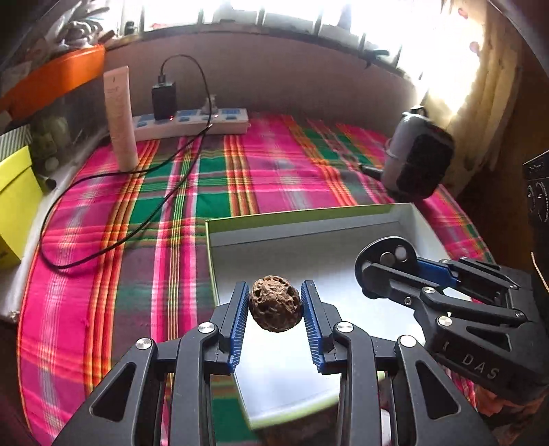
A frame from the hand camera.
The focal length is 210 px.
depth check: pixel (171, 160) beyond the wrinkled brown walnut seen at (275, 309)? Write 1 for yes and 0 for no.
1
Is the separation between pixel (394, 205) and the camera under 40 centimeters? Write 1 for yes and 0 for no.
1
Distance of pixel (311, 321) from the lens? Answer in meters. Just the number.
0.087
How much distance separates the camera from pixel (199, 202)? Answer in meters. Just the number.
0.217
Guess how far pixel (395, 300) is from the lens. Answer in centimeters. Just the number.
10.5
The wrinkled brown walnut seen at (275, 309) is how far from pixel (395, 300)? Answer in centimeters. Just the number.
7.0
